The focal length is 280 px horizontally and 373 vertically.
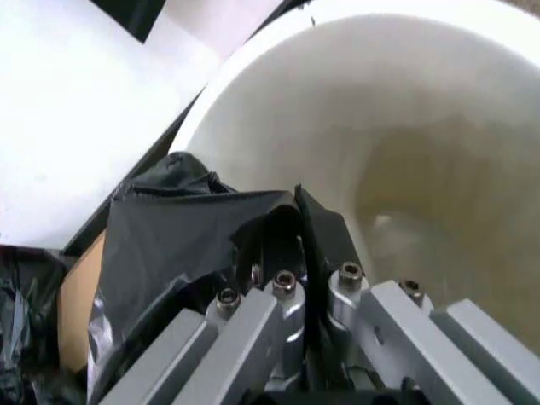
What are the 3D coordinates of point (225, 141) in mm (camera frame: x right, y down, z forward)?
(-30, -31, 183)

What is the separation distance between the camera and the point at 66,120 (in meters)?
0.457

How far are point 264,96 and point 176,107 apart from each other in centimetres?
39.8

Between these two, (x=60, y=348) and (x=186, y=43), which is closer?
(x=186, y=43)

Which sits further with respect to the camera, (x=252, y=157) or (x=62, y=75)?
(x=62, y=75)

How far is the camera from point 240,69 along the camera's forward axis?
6.39 inches

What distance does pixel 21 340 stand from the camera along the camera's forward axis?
609 mm

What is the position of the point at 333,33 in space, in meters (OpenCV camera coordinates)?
(0.035, -0.069, 0.150)

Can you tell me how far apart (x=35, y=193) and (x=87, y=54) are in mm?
306

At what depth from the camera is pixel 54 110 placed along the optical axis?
1.433 feet

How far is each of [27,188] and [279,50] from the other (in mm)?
621

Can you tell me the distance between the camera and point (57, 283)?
27.07 inches

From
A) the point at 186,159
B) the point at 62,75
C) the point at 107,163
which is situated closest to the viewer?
the point at 186,159

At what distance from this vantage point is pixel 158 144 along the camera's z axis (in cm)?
57.7

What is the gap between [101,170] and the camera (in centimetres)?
56.9

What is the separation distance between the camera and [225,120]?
177 mm

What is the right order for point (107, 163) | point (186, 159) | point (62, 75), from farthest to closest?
point (107, 163) > point (62, 75) > point (186, 159)

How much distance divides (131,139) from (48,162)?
0.152 metres

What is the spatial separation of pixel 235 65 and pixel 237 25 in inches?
12.56

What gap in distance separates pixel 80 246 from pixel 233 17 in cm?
62.5

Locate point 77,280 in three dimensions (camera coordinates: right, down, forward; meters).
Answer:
(-0.463, 0.140, 0.650)

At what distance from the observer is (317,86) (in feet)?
0.579

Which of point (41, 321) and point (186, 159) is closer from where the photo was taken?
point (186, 159)
